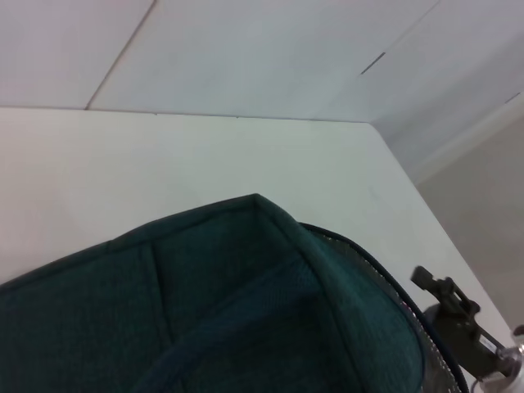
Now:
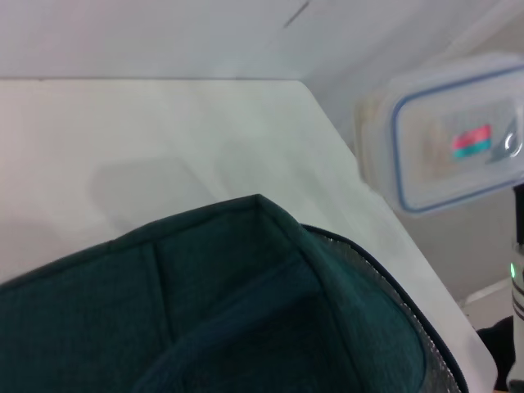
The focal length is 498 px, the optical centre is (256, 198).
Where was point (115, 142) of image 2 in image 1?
[210, 171]
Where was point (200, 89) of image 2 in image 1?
[281, 129]
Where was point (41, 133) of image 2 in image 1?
[154, 161]
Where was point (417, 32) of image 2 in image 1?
[486, 81]
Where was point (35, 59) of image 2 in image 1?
[153, 99]
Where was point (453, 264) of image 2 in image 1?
[521, 316]
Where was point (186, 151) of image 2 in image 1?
[268, 182]
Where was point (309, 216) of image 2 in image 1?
[378, 249]
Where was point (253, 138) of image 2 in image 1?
[327, 174]
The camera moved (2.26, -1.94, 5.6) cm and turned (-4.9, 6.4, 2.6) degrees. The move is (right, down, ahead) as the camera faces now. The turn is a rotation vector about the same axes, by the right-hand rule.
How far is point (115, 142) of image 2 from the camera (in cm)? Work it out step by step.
In image 1: (210, 171)
Lens distortion: small
With the camera's turn undone = (210, 171) rotated by (4.9, -6.4, -2.6) degrees = (150, 131)
Disparity in x = 150 - 115 = 35 px
Pixels from centre = 150 - 256 = -106 px
Depth = (focal length * move right - pixels from centre * move ahead) / disparity = (498 * 2.26 - (-106) * 5.6) / 35 = (1125.48 - (-593.6)) / 35 = 1719.08 / 35 = 49.1 cm
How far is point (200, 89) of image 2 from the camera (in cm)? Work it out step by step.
In image 1: (281, 129)
Lens distortion: small
With the camera's turn undone = (281, 129) rotated by (4.9, -6.4, -2.6) degrees = (221, 85)
Disparity in x = 221 - 200 = 21 px
Pixels from centre = 221 - 256 = -35 px
Depth = (focal length * move right - pixels from centre * move ahead) / disparity = (498 * 2.26 - (-35) * 5.6) / 21 = (1125.48 - (-196)) / 21 = 1321.48 / 21 = 62.9 cm
